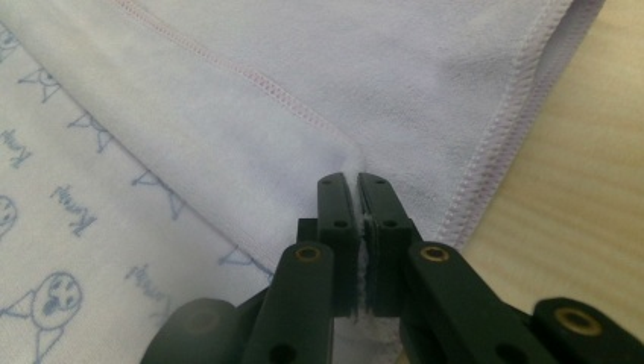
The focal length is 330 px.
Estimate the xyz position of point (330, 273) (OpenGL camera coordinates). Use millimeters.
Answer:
(2, -18, -63)

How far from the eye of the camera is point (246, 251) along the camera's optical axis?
11.0 centimetres

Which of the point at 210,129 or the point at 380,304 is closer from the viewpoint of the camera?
the point at 380,304

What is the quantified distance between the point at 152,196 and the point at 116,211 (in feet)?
0.049

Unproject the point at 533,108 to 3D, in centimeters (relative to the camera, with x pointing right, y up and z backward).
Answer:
(7.0, 2.4, -10.8)

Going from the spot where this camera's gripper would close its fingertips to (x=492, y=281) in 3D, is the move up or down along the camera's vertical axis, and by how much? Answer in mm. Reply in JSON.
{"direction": "down", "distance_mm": 26}

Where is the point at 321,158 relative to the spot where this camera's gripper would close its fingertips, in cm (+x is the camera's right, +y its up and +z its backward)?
(-0.9, 1.5, -1.5)

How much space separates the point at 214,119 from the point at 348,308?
0.110 metres

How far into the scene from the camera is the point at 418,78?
13.5 cm

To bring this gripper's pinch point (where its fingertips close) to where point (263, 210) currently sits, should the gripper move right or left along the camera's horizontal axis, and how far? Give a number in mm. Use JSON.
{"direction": "left", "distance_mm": 30}

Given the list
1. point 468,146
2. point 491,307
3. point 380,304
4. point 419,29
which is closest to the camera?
point 491,307

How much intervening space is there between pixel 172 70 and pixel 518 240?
175 millimetres

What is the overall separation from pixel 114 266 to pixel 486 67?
152mm

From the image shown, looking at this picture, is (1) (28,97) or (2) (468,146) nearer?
(2) (468,146)

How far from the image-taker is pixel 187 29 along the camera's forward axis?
0.610ft

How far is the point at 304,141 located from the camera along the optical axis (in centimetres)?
13.5

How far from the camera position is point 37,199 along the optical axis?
14.4 cm

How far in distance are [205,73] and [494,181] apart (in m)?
0.143

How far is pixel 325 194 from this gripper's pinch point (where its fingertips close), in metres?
0.022

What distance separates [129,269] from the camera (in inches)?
4.51

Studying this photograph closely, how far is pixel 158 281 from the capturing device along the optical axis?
11.0 centimetres

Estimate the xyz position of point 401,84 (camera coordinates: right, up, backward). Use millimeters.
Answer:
(33, 40, -137)

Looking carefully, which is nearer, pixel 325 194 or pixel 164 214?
pixel 325 194

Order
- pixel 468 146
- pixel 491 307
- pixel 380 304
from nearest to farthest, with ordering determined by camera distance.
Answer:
pixel 491 307 → pixel 380 304 → pixel 468 146

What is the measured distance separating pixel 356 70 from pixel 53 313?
14.6 centimetres

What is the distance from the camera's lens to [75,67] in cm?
18.3

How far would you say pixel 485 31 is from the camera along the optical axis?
0.417 ft
